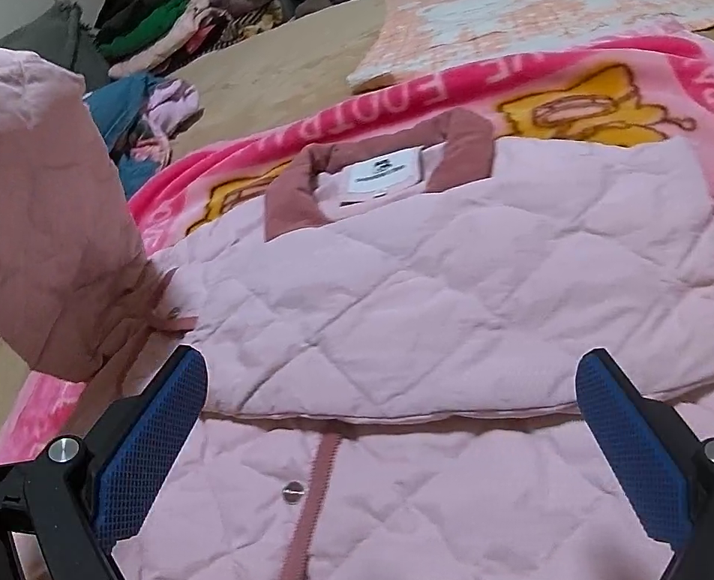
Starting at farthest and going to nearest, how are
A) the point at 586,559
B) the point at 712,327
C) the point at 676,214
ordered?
the point at 676,214, the point at 712,327, the point at 586,559

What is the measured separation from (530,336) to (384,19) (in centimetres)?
106.8

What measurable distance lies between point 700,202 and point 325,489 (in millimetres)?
286

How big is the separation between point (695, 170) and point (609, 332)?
0.14m

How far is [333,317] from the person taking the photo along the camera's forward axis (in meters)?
0.30

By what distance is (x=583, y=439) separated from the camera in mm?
202

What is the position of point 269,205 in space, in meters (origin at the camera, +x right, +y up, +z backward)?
(-0.089, 0.084, -0.457)

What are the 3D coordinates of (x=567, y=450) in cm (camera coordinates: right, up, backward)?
(10.1, -8.3, -20.2)

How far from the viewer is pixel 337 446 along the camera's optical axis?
264mm

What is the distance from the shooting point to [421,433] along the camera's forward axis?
245mm

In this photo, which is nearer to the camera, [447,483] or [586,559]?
[586,559]

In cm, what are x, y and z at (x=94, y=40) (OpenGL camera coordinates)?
(-132.6, 115.8, -174.4)

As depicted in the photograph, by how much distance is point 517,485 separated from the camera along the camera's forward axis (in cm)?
20.1

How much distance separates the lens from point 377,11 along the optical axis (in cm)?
114.4

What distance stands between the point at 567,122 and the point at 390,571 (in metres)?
0.43

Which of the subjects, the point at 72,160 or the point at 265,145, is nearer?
the point at 72,160

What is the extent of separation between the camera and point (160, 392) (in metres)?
0.10

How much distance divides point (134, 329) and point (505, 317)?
0.33m

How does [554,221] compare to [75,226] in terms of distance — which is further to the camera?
[75,226]

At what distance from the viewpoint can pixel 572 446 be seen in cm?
20.2

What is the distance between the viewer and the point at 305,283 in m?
0.33

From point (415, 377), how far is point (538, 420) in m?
0.07

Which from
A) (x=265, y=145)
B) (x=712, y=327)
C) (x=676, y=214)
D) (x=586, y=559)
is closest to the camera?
(x=586, y=559)
